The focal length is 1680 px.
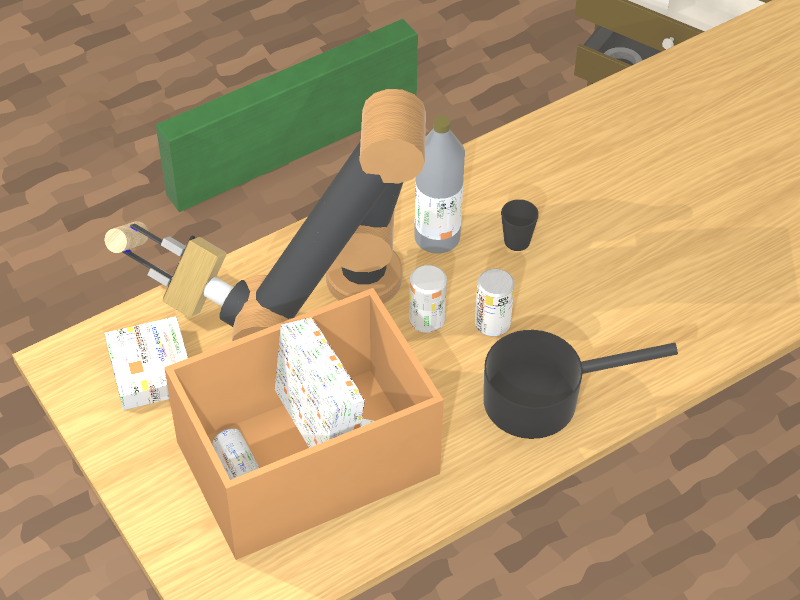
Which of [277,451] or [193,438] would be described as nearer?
[193,438]

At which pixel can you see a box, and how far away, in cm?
(144, 360), 297.1 cm

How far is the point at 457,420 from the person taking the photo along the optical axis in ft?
9.672

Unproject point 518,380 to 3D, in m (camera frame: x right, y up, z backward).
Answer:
(0.212, -0.144, -2.998)

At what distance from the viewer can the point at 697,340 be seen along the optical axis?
10.048 ft

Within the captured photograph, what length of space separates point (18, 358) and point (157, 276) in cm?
28.9

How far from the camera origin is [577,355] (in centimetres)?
292.1

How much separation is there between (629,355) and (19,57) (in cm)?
247.0

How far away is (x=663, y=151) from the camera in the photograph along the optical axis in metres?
3.359

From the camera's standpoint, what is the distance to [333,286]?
3.094 metres

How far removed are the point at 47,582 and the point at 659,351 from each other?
5.090ft

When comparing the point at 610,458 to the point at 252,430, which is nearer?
the point at 252,430

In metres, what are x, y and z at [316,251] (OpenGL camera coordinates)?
(-0.145, 0.084, -2.902)

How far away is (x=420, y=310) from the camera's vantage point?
3.017 metres

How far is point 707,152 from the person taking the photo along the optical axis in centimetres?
335.8

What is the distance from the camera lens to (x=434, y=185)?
3040 mm

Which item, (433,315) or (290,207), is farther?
(290,207)

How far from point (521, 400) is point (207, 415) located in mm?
554

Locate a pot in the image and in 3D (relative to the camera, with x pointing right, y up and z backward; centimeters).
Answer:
[543, 380], at (25.7, -14.4, -299.9)
